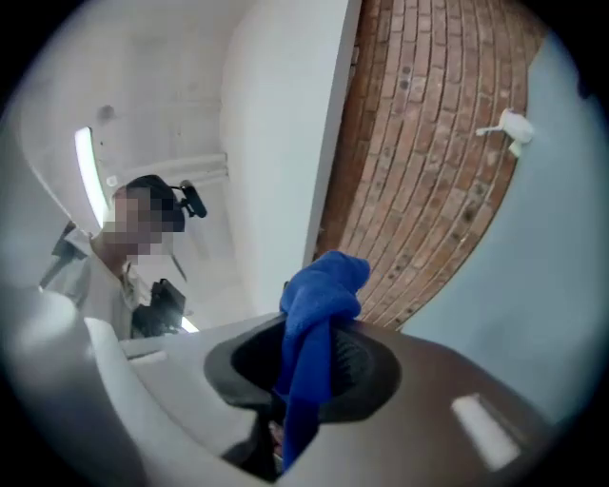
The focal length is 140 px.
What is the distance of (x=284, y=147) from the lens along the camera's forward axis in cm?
65.8

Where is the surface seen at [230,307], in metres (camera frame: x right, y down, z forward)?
(-1.920, 1.589, 3.180)

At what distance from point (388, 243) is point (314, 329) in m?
0.616

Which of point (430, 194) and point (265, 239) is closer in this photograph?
point (430, 194)

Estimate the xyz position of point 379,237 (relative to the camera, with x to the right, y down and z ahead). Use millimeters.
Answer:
(325, -31, 616)

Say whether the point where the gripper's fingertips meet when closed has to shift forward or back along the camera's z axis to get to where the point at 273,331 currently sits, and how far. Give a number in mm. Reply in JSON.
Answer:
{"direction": "back", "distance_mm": 26}

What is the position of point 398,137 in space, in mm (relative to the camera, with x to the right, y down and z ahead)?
(332, -393, 406)

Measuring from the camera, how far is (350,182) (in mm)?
626

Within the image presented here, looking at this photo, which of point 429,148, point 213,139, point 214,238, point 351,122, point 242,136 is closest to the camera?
point 429,148

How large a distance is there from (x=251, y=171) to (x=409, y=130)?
1.030 metres

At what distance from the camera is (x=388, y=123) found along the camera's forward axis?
1.327 ft

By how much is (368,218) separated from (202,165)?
1.717 meters

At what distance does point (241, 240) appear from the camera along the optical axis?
1855 mm

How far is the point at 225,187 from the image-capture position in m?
1.674

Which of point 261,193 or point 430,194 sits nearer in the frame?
point 430,194

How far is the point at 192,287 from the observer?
7.134ft

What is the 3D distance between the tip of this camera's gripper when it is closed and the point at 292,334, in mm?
22

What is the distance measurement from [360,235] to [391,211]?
0.197 m

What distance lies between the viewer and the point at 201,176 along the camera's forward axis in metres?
1.270

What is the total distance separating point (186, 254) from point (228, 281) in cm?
110.7

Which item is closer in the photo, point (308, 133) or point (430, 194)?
point (430, 194)

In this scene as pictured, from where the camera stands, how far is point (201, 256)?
6.684ft

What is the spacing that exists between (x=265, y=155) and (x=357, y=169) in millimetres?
587

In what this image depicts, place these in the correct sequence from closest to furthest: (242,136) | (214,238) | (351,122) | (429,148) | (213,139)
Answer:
(429,148)
(351,122)
(242,136)
(213,139)
(214,238)

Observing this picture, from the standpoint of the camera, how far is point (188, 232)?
172.3 centimetres

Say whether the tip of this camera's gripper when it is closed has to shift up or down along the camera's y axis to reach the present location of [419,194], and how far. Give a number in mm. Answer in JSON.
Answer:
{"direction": "up", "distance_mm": 234}

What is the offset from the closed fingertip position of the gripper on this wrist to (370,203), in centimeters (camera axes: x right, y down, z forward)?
(28.3, -23.4, 48.5)
